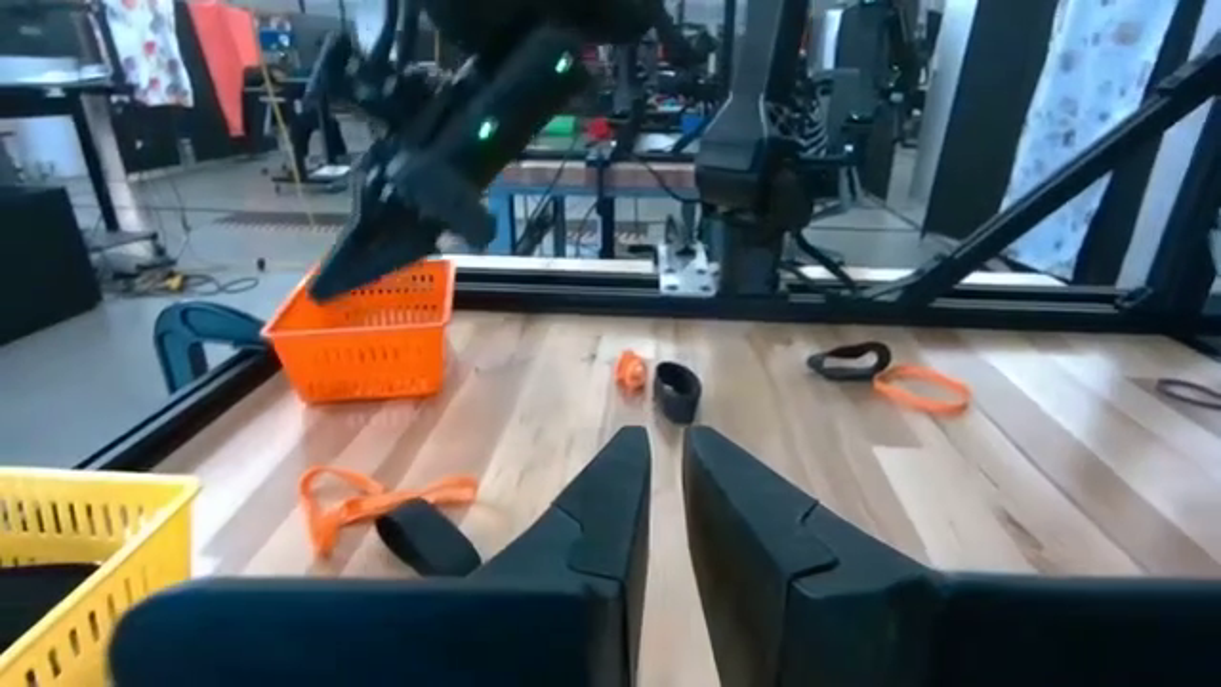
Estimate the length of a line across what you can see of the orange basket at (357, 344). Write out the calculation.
Real size ≈ 10.5 cm
Opposite edges: (268, 338), (443, 327)
Size in pixels = √((443 - 268)² + (338 - 327)²) = 175 px
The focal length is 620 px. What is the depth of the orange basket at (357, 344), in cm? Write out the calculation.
Distance = focal length × real size / size in pixels = 620 × 10.5 / 175 = 37.2 cm
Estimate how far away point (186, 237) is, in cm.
402.4
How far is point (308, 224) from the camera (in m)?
4.369
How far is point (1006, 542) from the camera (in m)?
0.293
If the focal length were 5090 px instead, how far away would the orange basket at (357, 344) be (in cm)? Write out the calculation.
Distance = focal length × real size / size in pixels = 5090 × 10.5 / 175 = 305.4 cm
